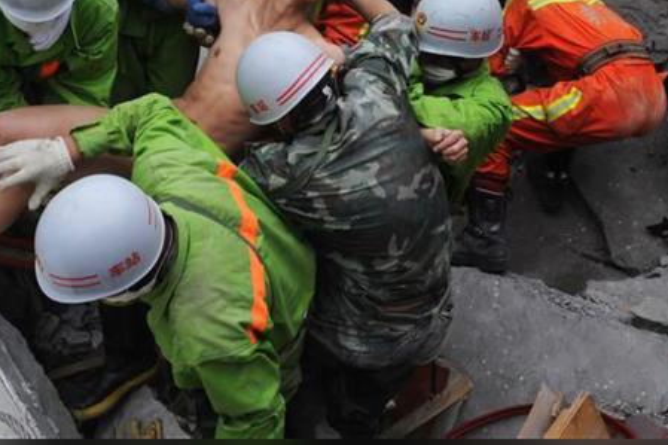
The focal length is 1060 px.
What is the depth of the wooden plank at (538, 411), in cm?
384.8
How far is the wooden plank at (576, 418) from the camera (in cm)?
365.8
